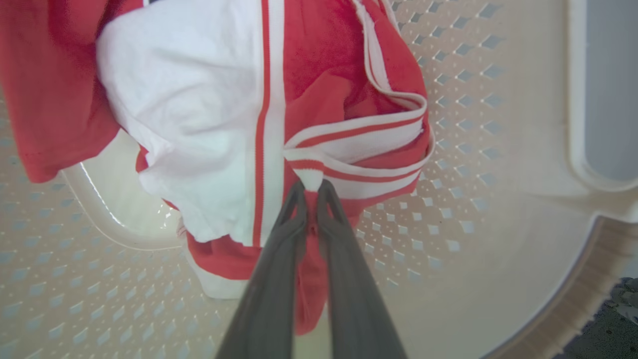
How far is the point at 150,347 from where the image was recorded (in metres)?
0.130

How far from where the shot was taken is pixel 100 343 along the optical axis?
0.131 meters

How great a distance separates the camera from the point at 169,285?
0.172 metres

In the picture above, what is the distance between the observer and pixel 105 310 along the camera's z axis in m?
0.149

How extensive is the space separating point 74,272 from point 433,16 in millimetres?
274

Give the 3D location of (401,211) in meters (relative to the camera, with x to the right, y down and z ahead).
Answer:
(0.060, 0.027, 0.175)

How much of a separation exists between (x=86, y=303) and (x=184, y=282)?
0.057 metres

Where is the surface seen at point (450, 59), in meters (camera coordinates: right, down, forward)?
(0.074, -0.063, 0.135)

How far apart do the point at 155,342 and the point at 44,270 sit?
8.5cm

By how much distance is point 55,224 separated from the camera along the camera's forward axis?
15.9 centimetres

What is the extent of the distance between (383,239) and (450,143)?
76mm

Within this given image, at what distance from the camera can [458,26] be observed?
125mm

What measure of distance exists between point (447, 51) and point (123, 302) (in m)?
0.251

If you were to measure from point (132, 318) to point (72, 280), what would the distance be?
0.160 feet

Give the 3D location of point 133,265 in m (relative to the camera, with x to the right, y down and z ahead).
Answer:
(-0.140, 0.071, 0.185)

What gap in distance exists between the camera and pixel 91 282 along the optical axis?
15.9cm

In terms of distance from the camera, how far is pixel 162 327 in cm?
14.2

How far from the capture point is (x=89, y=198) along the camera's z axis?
185 millimetres
